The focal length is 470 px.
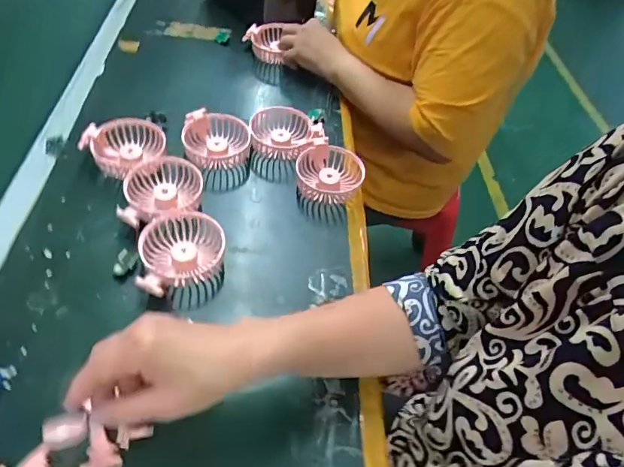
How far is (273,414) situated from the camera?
427 millimetres

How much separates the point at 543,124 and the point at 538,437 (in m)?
1.52

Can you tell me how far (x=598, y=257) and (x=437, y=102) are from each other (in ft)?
1.33

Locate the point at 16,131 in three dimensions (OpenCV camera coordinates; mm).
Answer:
(-978, -340, 1545)

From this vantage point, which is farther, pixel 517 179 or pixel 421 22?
pixel 517 179

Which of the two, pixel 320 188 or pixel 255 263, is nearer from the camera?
pixel 255 263

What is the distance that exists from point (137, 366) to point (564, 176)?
322 millimetres

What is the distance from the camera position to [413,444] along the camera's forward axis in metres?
0.41

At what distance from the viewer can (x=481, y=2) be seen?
0.58 metres

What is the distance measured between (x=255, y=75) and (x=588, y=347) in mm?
684

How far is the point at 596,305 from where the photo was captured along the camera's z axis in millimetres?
256

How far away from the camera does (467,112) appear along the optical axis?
62.2cm

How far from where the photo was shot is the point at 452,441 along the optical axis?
354 mm

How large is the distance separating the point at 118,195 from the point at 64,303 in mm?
155

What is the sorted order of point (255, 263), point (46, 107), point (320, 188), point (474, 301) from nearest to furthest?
point (474, 301) → point (255, 263) → point (320, 188) → point (46, 107)

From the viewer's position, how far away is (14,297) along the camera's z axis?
463 millimetres

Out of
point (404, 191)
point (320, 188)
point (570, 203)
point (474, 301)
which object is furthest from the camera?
point (404, 191)

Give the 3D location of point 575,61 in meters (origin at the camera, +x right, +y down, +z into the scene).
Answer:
(0.697, -0.455, 1.234)

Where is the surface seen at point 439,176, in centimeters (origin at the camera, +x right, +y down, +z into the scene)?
(23.2, -10.5, 84.9)

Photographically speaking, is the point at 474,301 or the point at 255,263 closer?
the point at 474,301

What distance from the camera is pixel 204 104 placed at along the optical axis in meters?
0.85

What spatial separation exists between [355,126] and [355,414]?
435mm

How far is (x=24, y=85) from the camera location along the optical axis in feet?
4.85
